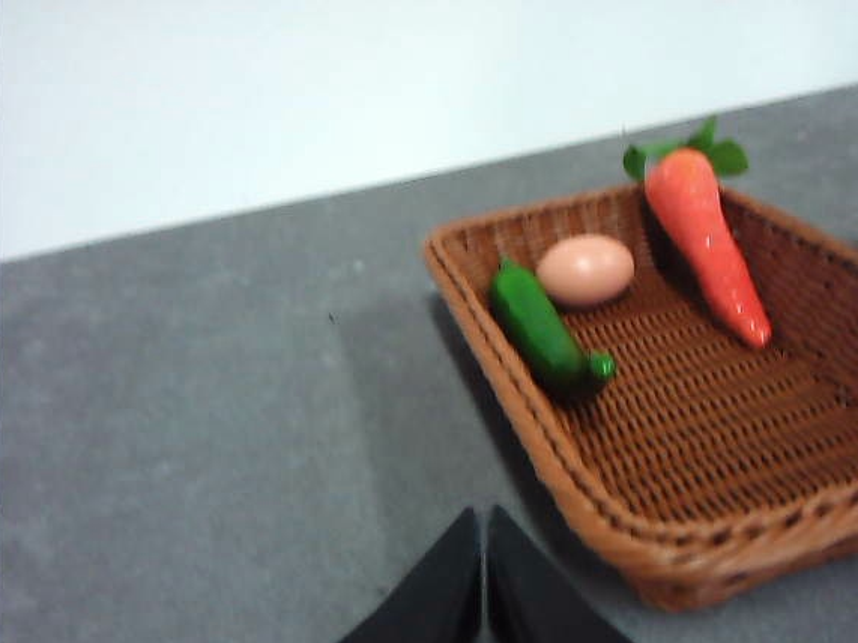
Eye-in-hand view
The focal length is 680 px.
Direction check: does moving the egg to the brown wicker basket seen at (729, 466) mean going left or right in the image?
Right.
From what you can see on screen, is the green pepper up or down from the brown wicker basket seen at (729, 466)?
Up.
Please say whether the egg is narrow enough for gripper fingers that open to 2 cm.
No.
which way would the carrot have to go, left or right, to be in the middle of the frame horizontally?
Left.
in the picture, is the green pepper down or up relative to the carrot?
Down.
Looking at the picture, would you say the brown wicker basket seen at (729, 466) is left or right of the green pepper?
Right.
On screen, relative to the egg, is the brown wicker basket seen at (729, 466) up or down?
Down.
